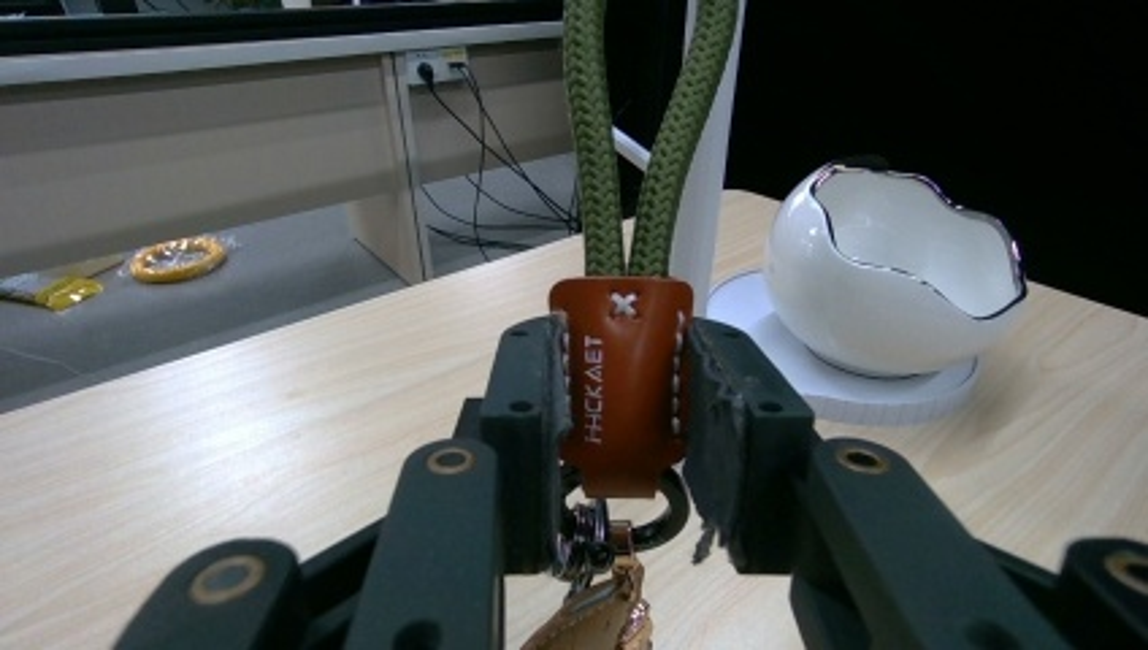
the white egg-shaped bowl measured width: 12.2 centimeters
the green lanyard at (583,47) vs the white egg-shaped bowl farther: the white egg-shaped bowl
